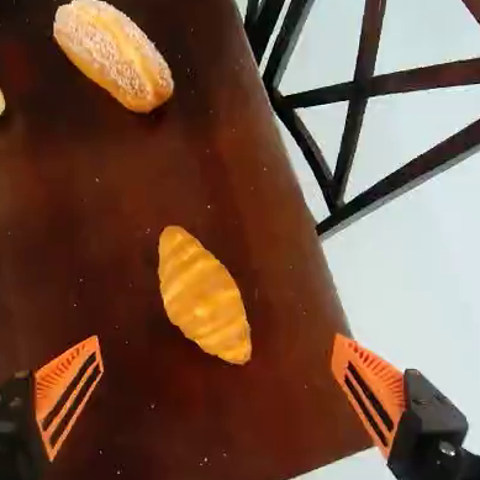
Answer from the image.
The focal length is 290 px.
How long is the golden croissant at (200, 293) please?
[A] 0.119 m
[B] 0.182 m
[A]
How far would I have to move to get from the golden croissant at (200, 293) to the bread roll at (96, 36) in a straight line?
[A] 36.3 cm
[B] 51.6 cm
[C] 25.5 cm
[C]
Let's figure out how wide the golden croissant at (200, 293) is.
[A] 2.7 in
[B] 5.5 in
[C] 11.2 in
[A]
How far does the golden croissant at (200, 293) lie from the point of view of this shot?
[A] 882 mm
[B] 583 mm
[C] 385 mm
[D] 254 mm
[D]
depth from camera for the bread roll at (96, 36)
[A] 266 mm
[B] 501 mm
[A]
